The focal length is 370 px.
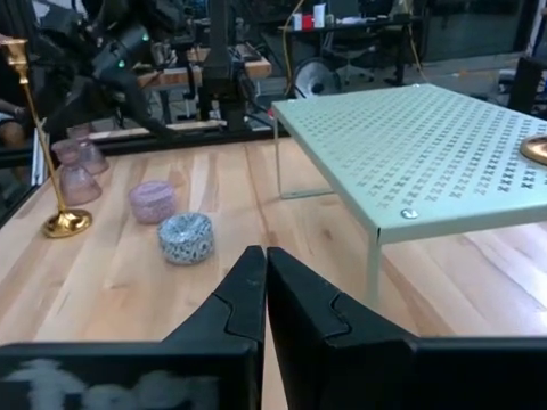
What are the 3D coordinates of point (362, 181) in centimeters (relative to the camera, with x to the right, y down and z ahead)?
(6.1, -1.6, 26.3)

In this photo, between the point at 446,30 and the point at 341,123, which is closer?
the point at 341,123

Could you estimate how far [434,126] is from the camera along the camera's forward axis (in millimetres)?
359

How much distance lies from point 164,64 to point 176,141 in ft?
3.733

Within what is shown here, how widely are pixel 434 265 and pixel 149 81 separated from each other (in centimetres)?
151.0

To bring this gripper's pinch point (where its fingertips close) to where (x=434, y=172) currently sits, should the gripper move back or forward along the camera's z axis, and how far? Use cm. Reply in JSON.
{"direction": "forward", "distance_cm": 16.1}

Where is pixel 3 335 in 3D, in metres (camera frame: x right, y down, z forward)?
(-0.248, 0.121, 0.317)

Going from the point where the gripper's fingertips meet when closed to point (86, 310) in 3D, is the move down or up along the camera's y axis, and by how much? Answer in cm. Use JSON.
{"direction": "down", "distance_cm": 8.5}

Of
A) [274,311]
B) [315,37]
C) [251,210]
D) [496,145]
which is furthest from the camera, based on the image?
[315,37]

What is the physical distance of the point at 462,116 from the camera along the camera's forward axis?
381 millimetres

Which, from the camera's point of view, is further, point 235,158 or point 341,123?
point 235,158

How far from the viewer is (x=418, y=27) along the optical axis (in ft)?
15.099

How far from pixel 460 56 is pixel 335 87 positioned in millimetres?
2386

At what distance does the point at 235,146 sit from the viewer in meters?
0.727

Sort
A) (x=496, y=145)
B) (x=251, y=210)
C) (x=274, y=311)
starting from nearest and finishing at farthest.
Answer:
(x=274, y=311) → (x=496, y=145) → (x=251, y=210)

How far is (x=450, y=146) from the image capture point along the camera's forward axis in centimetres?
31.4

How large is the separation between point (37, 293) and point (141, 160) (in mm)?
373

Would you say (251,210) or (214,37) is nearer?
(251,210)

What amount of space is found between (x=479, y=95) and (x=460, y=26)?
1398 millimetres

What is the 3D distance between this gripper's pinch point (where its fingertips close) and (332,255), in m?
0.311

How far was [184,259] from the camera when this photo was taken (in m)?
0.394

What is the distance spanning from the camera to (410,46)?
180.78 inches

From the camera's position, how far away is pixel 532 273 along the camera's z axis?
37.7 cm

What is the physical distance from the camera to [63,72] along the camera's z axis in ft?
1.395

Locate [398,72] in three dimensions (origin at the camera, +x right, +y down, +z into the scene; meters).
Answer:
(1.515, -1.631, 4.703)

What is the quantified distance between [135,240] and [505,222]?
1.249 feet

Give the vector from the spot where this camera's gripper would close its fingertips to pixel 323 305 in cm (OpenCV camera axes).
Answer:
(1.0, 0.1, -3.9)
